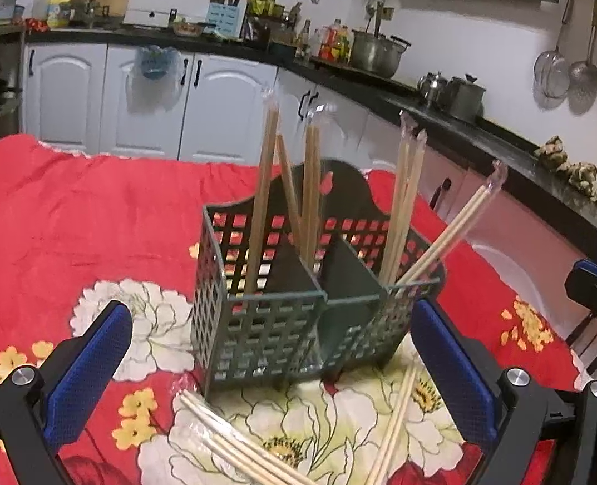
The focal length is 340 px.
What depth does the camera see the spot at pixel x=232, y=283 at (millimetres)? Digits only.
261
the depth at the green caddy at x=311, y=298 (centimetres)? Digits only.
19.8
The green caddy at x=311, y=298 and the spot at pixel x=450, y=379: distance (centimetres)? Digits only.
12.0
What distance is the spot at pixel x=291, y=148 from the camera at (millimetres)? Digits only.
1375
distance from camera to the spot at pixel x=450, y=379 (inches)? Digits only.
3.3
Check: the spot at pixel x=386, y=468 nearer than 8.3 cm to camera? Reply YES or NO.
NO
